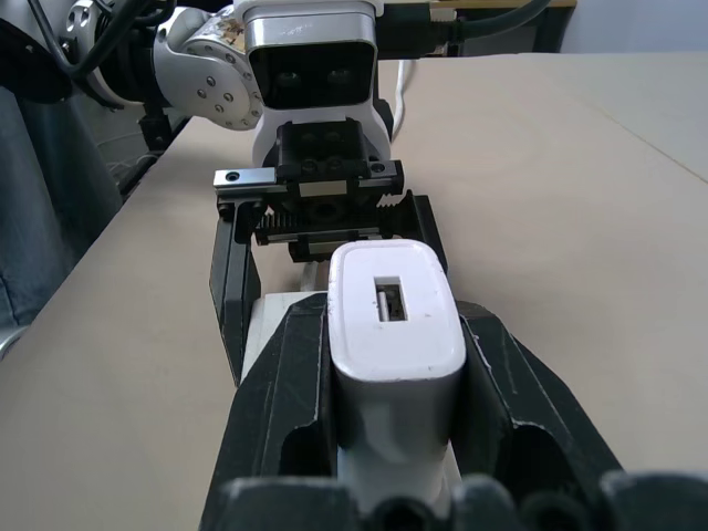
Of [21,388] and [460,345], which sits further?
[21,388]

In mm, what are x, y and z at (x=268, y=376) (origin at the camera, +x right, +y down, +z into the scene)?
(-12, 16, 64)

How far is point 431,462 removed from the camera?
81 millimetres

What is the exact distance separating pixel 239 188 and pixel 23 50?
0.652 ft

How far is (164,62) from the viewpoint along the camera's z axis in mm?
243

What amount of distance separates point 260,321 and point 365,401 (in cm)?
7.1

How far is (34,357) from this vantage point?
193 mm

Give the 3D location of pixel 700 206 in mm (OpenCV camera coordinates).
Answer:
(239, -40, 292)

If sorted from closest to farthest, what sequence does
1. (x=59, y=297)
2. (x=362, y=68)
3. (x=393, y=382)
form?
(x=393, y=382) < (x=362, y=68) < (x=59, y=297)

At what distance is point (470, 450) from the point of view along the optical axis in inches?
2.75

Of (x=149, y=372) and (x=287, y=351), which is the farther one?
(x=149, y=372)

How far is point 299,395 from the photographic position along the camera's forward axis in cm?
6.0

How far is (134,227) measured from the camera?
0.291 meters

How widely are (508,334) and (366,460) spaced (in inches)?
1.35

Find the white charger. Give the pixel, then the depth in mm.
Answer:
(395,321), 77 mm

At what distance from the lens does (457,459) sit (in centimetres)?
7.6

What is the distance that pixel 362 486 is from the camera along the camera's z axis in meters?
0.081
